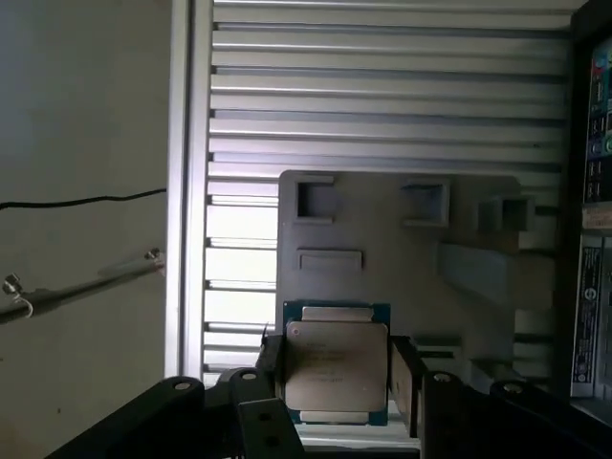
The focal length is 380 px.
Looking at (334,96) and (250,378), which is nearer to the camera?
(250,378)

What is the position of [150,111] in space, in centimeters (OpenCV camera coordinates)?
(-49.8, -39.1, 119.6)

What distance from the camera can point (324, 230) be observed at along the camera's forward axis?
1.118ft

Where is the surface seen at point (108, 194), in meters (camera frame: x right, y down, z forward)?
(-0.638, -0.127, 1.208)

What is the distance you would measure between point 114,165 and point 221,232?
3.389ft

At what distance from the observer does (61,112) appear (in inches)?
47.46

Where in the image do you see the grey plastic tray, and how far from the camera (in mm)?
(410,239), 340 mm

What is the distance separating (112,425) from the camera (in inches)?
3.42

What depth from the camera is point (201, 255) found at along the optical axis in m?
0.352

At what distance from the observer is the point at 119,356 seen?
47.81 inches

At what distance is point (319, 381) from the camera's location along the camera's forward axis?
0.157 m

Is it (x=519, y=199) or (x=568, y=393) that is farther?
(x=568, y=393)

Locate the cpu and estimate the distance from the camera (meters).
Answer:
[337,368], 0.157 meters

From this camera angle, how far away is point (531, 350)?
1.138 ft

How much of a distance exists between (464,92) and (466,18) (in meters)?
0.066

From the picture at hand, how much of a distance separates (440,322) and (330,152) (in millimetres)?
184

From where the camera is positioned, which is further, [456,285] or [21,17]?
[21,17]

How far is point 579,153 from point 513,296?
0.198 metres

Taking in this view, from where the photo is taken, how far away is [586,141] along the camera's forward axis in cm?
31.9
